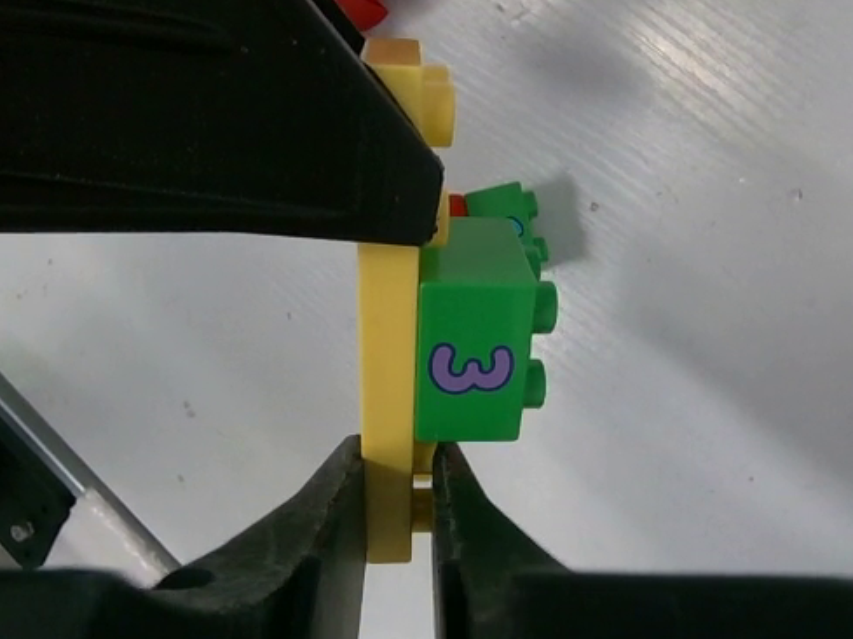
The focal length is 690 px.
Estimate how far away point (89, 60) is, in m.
0.082
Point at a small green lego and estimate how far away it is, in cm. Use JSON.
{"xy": [484, 301], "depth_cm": 11.2}
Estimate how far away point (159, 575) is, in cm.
38.2
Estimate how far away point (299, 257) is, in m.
0.301
